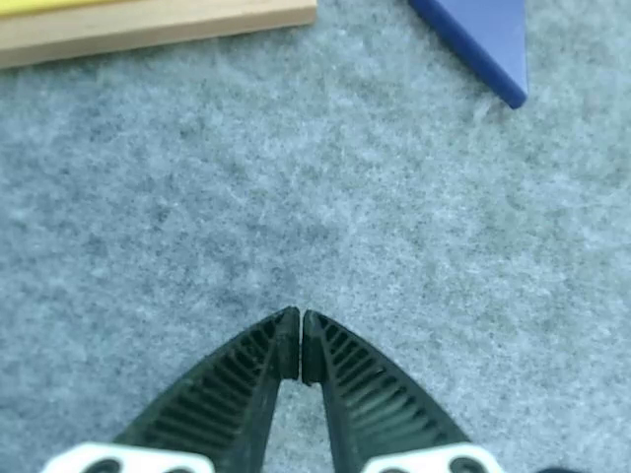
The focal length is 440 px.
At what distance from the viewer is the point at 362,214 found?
139 millimetres

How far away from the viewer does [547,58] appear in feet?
0.506

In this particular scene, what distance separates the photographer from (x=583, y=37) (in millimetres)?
157

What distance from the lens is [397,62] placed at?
146mm

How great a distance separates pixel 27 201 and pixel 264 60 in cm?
8.0

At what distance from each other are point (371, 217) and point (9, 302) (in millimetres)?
105

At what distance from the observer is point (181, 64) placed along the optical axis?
0.135m

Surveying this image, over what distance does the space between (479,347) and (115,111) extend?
0.131 metres

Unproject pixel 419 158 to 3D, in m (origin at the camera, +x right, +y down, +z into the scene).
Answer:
(0.030, -0.025, 0.143)

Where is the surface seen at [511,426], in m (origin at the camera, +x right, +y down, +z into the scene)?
(0.057, 0.059, 0.138)

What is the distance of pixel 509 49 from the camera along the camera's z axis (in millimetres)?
147

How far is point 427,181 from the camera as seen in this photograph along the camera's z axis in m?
0.143

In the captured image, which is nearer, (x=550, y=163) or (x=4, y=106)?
(x=4, y=106)

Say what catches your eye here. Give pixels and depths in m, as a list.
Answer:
- dark blue triangle (483,35): 0.147 m

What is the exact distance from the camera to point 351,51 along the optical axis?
0.144 metres

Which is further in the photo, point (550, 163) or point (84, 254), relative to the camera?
point (550, 163)
